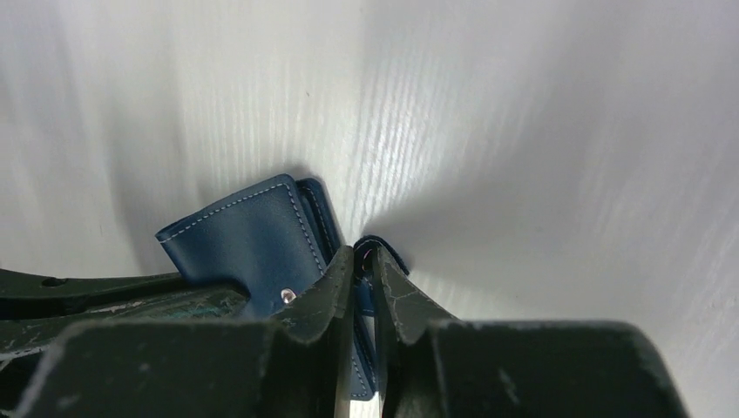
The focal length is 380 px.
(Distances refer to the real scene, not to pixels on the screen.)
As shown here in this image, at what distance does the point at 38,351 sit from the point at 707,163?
230mm

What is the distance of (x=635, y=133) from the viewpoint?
10.5 cm

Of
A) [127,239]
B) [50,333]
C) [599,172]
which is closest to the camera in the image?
[599,172]

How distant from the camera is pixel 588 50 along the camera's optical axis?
10.3 cm

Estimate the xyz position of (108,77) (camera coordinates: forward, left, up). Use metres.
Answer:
(0.185, 0.129, 0.066)

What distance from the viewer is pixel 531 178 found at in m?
0.121

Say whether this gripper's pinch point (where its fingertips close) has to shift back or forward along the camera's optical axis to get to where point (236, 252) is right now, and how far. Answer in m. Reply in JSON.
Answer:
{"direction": "forward", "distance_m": 0.021}

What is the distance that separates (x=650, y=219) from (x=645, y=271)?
1.7 centimetres

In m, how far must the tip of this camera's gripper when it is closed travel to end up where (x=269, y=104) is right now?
0.071

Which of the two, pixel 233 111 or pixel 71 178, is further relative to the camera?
pixel 71 178

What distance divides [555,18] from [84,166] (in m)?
0.248

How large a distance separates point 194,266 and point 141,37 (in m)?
0.106

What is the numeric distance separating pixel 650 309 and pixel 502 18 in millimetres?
102

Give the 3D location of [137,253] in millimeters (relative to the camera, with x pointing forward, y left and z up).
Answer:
(226, 139, -26)

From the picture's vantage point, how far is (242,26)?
14.5cm

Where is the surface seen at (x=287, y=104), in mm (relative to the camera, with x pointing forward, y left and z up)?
(149, 32, 42)

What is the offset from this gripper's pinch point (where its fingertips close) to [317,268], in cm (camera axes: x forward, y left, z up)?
(1.1, 2.0, -0.8)

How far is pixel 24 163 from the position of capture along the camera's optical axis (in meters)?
0.245

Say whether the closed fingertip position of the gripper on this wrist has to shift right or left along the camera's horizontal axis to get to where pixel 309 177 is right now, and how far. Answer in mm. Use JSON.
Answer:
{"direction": "left", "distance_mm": 22}

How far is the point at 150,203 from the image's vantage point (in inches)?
8.07

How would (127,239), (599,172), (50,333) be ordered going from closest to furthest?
(599,172) < (50,333) < (127,239)

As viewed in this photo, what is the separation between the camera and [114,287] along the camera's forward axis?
176 mm

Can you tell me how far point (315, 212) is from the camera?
15.7 centimetres

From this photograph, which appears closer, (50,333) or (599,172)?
(599,172)

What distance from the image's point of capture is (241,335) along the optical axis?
1.36 inches

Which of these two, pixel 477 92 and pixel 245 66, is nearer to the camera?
pixel 477 92

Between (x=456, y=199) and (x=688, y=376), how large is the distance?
9.4 centimetres
